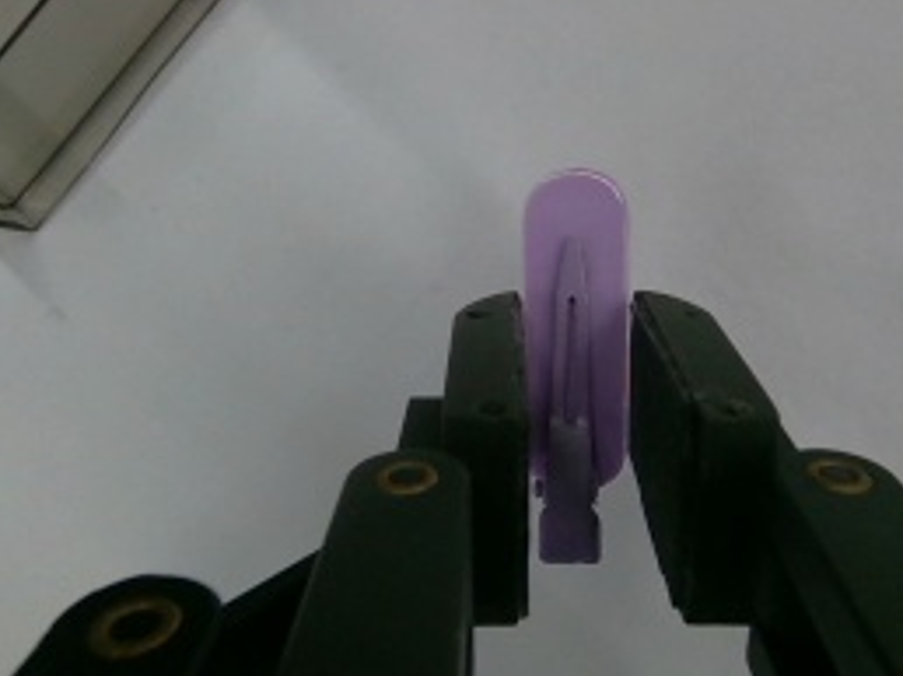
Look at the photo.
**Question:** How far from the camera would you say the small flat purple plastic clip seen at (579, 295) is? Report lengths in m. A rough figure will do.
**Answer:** Maybe 0.09 meters.

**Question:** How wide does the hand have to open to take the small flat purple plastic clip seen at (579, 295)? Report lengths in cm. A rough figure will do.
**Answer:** Just about 1 centimeter.

